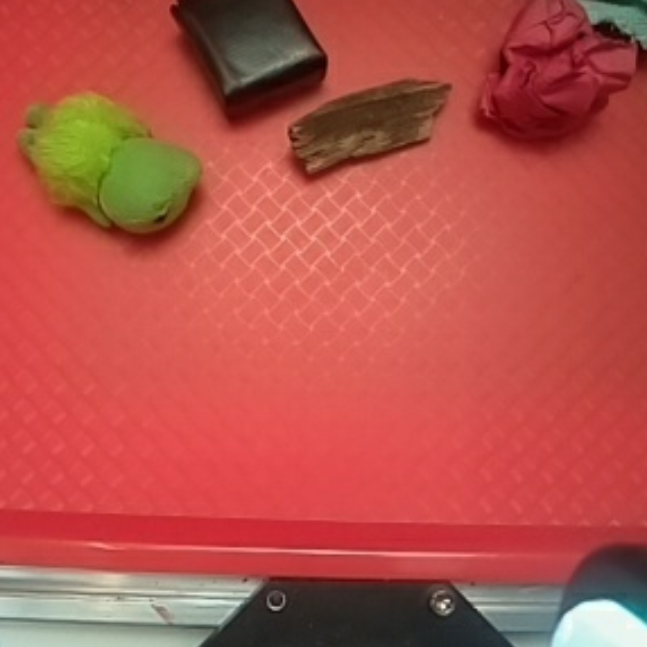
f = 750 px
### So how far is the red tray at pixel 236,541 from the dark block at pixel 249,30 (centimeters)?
Just about 19.2 cm.

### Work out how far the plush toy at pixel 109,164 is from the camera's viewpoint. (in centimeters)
27.1 cm or so.

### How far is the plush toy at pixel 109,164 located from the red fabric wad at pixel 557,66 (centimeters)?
About 16.9 cm, straight-line.

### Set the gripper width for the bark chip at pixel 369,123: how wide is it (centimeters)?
The bark chip at pixel 369,123: about 2.5 cm.

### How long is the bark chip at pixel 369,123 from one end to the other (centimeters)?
6.5 cm.

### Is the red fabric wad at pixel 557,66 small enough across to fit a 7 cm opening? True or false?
true

